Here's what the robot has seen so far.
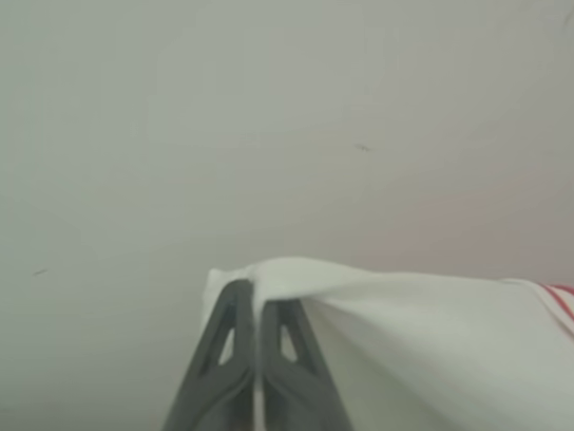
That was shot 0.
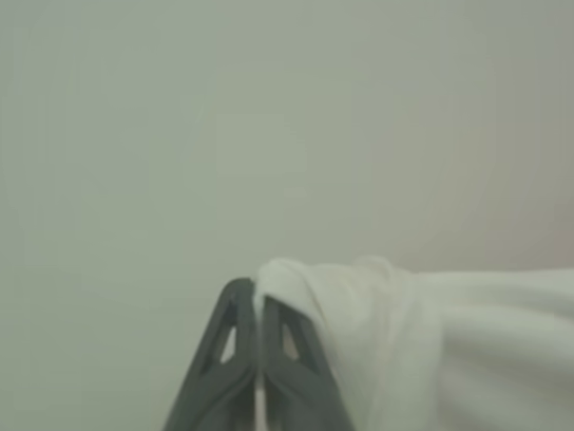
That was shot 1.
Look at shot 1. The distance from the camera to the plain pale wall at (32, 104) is 0.207 m.
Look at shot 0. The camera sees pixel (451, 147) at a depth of 0.326 m.
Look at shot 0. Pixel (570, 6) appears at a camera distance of 0.300 m.
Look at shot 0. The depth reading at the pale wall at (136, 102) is 0.318 m.
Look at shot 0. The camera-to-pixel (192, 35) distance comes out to 0.305 m.
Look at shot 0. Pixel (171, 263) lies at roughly 0.353 m from the camera.
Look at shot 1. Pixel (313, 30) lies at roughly 0.206 m from the camera.
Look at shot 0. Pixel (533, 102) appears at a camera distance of 0.316 m.
